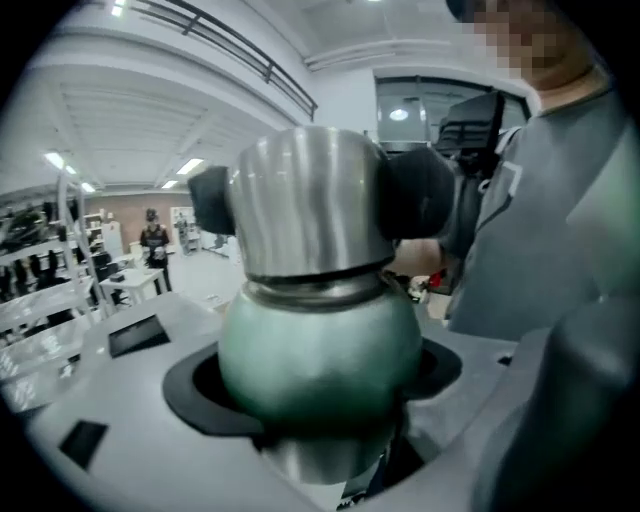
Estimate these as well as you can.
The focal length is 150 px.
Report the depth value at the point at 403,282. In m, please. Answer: 2.43
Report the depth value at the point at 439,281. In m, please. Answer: 2.11
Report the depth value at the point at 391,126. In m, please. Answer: 2.25
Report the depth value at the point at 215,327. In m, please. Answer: 0.55
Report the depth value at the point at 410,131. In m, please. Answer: 2.14
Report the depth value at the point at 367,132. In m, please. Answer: 2.30
